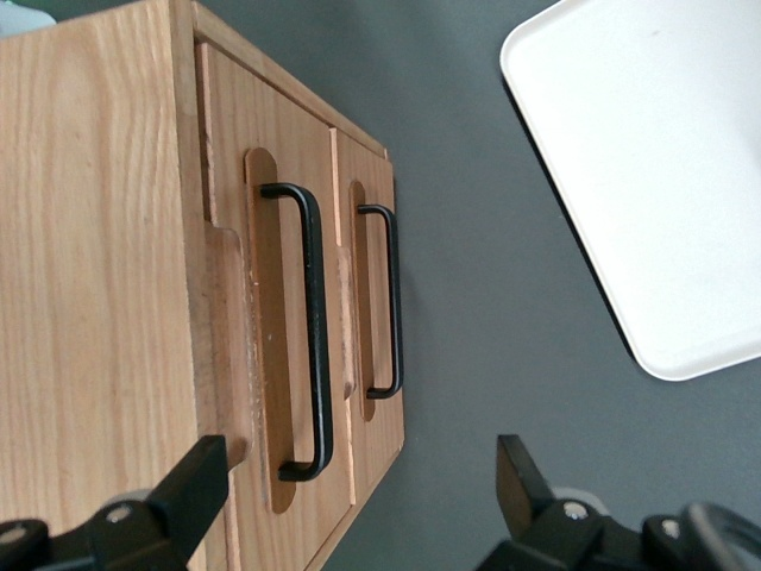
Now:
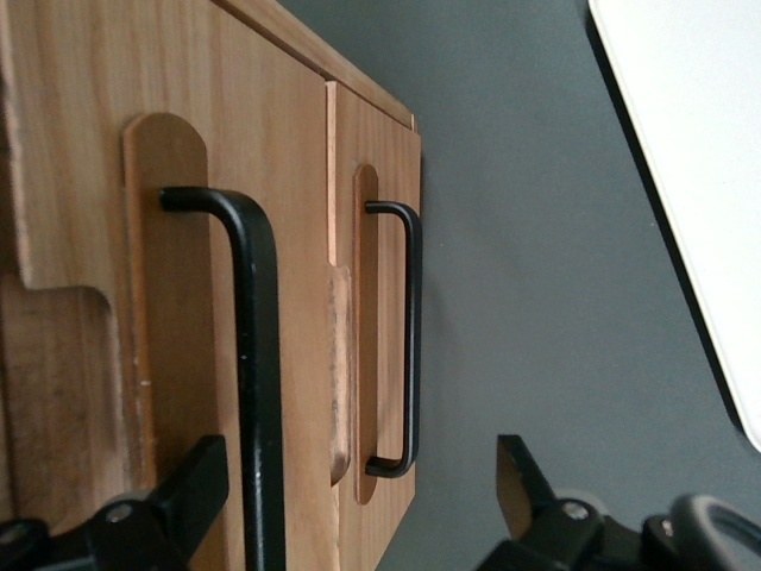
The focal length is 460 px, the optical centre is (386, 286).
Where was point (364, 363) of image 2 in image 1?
[362, 317]
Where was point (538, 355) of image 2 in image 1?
[489, 320]
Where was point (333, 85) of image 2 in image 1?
[334, 130]
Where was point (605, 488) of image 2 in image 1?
[547, 417]
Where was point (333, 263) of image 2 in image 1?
[339, 244]
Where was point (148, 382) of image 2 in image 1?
[257, 283]
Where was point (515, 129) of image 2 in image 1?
[459, 156]
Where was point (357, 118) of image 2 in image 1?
[349, 151]
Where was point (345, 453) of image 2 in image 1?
[352, 382]
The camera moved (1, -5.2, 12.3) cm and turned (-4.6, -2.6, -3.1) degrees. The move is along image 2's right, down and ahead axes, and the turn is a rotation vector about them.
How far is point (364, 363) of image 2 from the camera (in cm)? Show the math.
Same point in image 1: (362, 317)
Lens distortion: small
Without the rotation = (362, 317) rotated by (4.6, 2.6, 3.1) degrees = (382, 279)
Parallax in y = 279 - 363 = -84 px
Pixels from centre = 279 - 286 = -7 px
Depth = (focal length * move down - pixels from centre * move ahead) / parallax = (460 * (-5.2) - (-7) * 12.3) / (-84) = (-2392 - (-86.1)) / (-84) = -2305.9 / (-84) = 27.5 cm
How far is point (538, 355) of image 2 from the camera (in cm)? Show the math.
Same point in image 1: (489, 320)
Lens distortion: small
Without the rotation = (489, 320) rotated by (4.6, 2.6, 3.1) degrees = (510, 289)
Parallax in y = 289 - 355 = -66 px
Pixels from centre = 289 - 286 = 3 px
Depth = (focal length * move down - pixels from centre * move ahead) / parallax = (460 * (-5.2) - 3 * 12.3) / (-66) = (-2392 - 36.9) / (-66) = -2428.9 / (-66) = 36.8 cm
